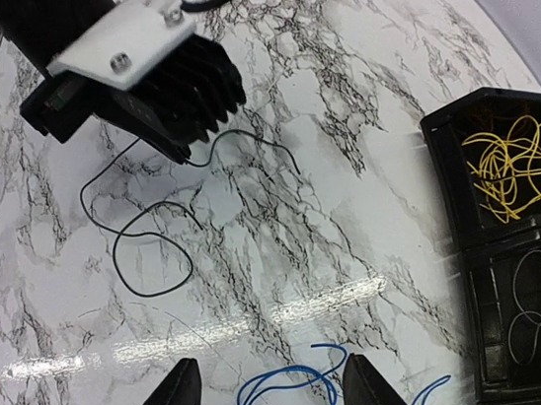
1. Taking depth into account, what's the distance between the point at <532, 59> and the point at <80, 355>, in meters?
0.643
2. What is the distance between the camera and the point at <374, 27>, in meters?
0.354
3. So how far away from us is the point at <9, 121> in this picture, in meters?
0.298
